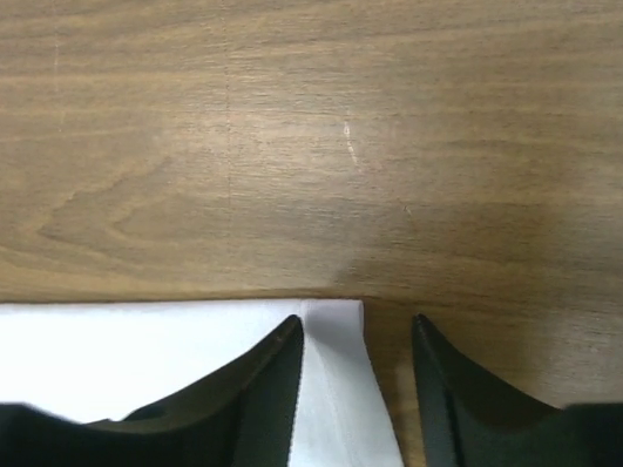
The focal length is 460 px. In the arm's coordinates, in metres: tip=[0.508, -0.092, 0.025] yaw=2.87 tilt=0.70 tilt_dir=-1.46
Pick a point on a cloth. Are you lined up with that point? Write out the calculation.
Cloth: at (85, 363)
Where the gripper would land if lowered straight down: (363, 317)
Gap right in the picture ≈ -0.133 m
Gap up in the picture ≈ -0.035 m
Picture right, in the arm's axes = (cos(yaw), sin(yaw)) = (cos(2.87), sin(2.87)) = (-0.963, 0.268)
Picture up, in the arm's axes = (-sin(yaw), cos(yaw)) = (-0.268, -0.963)
Move = gap right · picture right + gap up · picture up = -0.133 · (-0.963, 0.268) + (-0.035) · (-0.268, -0.963) = (0.137, -0.002) m
New position = tip + move = (0.508, -0.092) + (0.137, -0.002) = (0.645, -0.094) m
Length of the move = √(0.137² + (-0.002)²) = 0.137 m
Lined up (within 0.02 m)? 0.137 ≥ 0.02, so no
